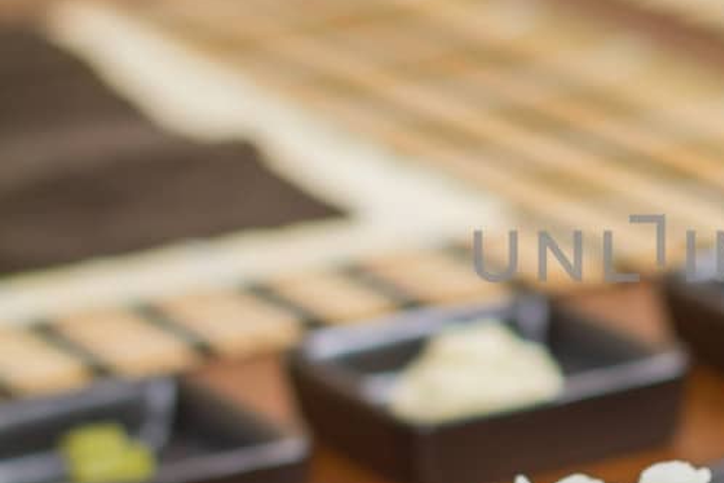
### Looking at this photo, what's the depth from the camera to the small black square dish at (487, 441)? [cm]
97.0 centimeters

